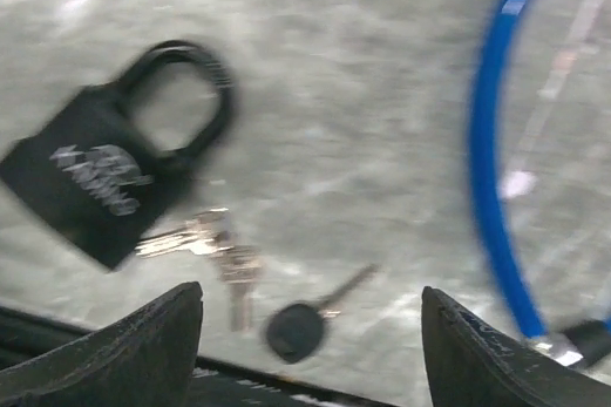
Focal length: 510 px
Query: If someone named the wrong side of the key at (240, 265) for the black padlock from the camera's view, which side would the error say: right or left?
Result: Right.
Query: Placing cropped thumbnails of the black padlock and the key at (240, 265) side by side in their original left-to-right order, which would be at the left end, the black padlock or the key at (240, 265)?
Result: The black padlock.
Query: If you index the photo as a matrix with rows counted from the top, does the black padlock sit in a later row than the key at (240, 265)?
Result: No.
